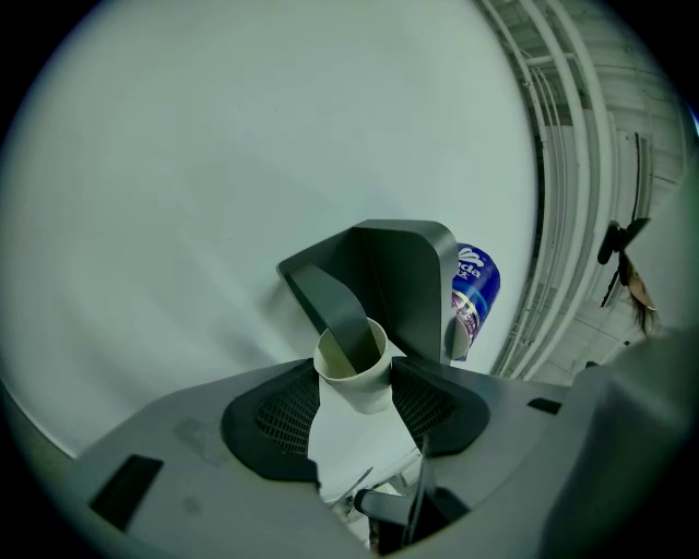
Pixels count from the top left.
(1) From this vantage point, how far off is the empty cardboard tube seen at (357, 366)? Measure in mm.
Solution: Close to 92mm.
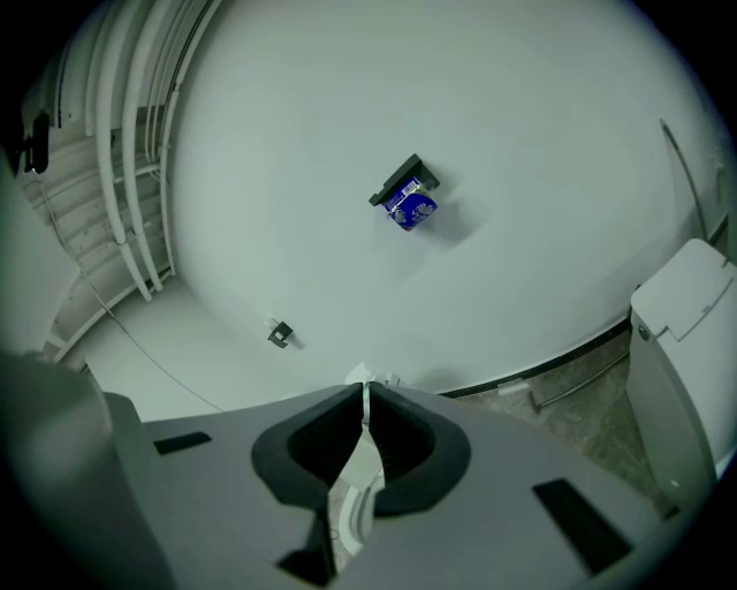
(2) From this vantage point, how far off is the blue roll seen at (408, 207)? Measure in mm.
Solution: Close to 379mm.
